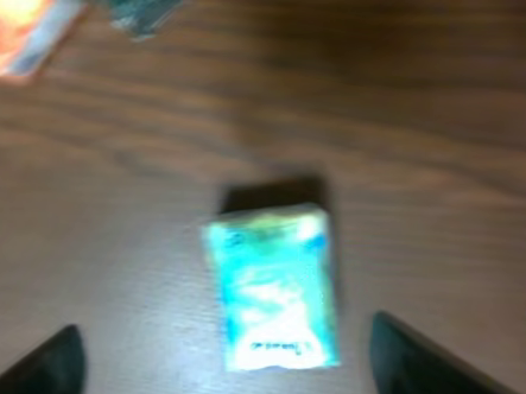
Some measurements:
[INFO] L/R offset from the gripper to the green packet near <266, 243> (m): 0.021 to the right
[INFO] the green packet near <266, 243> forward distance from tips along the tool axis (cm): 7.5
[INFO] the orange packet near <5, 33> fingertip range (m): 0.164
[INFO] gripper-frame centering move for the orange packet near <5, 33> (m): 0.094 to the left and 0.073 up
